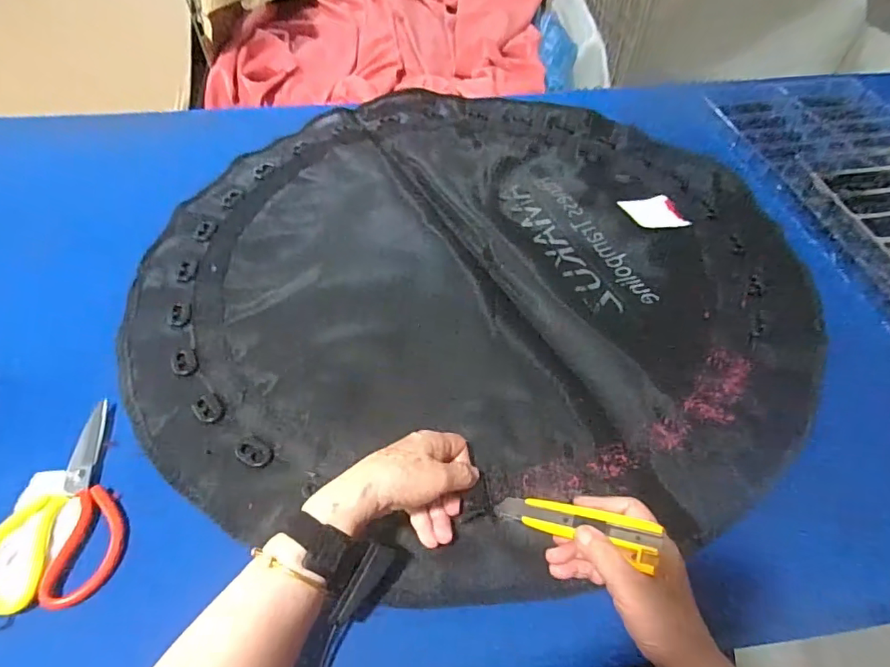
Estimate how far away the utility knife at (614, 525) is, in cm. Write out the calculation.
Edge pixels: (498, 503), (658, 565)
Physical size across the line of sight ≈ 15.0 cm
Size in pixels = √((658 − 498)² + (565 − 503)²) = 172 px
Focal length ≈ 500 px
Distance from the camera = focal length × physical size ÷ size in pixels = 500 × 15.0 ÷ 172 = 43.6 cm
